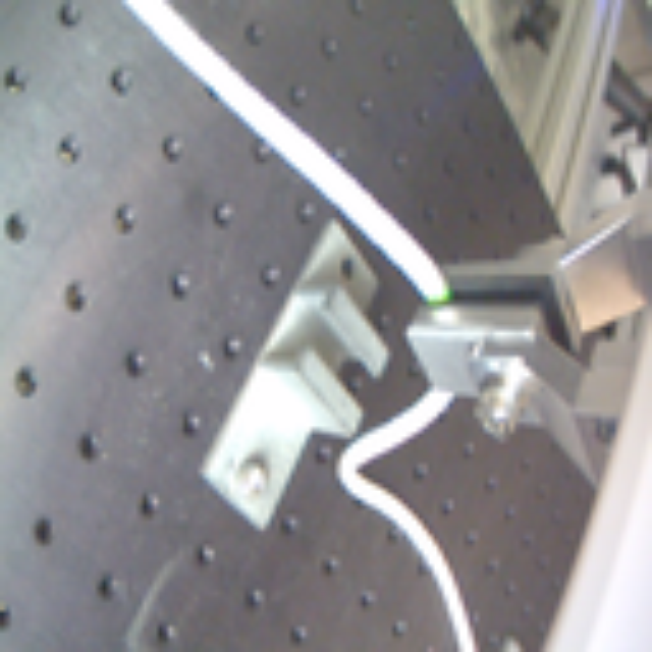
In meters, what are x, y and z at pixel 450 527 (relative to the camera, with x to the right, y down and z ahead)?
(0.061, 0.070, 0.247)

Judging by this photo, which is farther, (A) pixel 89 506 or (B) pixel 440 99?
(B) pixel 440 99

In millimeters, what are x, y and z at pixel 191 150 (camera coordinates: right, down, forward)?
(-44, -45, 175)

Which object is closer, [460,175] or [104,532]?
[104,532]

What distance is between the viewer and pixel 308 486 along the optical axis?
20.0 cm

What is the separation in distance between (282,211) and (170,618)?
0.377ft

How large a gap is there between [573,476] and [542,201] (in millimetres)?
132

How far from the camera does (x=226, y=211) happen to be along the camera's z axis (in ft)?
0.596

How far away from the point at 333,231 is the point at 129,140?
8.2cm

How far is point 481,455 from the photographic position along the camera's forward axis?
0.855 ft

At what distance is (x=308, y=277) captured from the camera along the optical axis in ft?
0.659

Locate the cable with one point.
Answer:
(308, 155)

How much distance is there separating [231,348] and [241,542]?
0.168ft

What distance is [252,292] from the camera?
18.8cm

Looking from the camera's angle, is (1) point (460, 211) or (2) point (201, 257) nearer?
(2) point (201, 257)

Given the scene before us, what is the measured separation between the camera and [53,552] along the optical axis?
145mm

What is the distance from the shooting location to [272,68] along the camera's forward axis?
195mm

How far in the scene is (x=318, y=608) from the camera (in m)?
0.202
